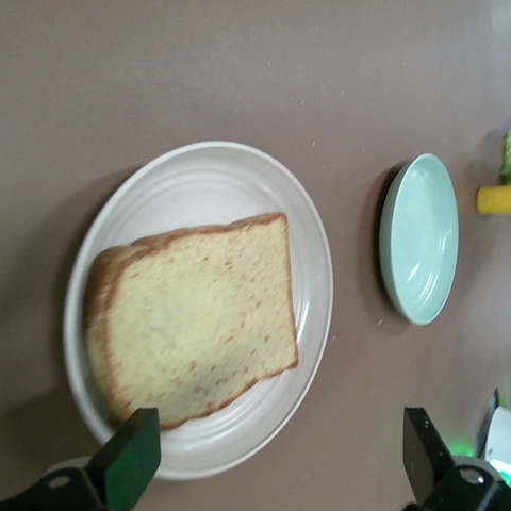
1. Going by the picture, should the plate at [419, 226] be shifted left or right to make it less off-centre?
left
2. If this image were projected onto a see-through screen, is the plate at [419, 226] on the left or right for viewers behind the screen?
left
